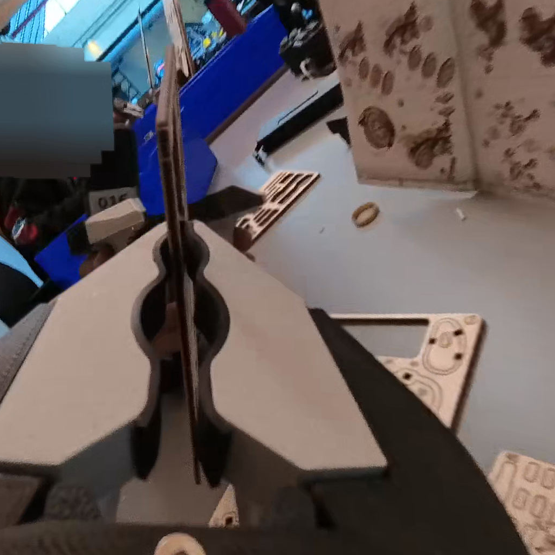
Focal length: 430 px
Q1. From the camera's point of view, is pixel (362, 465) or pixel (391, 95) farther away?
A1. pixel (391, 95)

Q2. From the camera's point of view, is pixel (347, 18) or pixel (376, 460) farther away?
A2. pixel (347, 18)

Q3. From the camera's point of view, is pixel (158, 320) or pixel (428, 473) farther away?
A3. pixel (158, 320)

